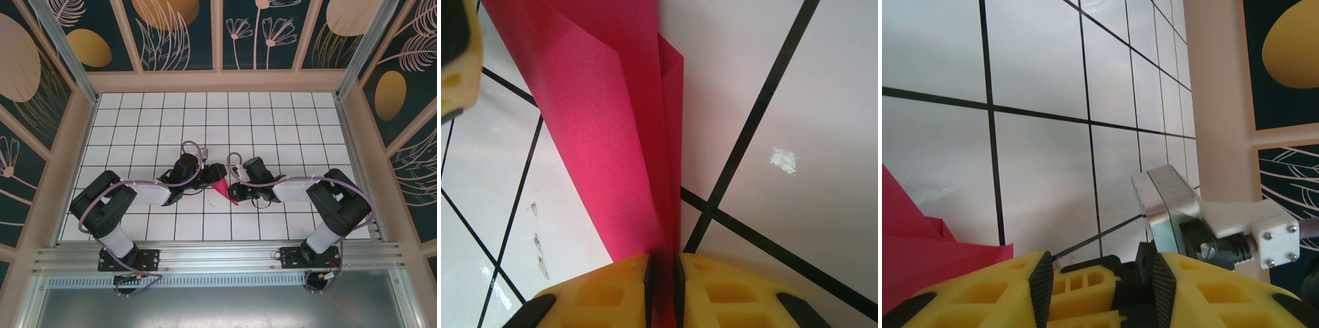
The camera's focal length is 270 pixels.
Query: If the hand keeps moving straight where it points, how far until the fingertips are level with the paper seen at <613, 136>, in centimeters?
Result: approx. 1.1 cm
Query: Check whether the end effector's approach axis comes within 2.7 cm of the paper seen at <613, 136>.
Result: nope
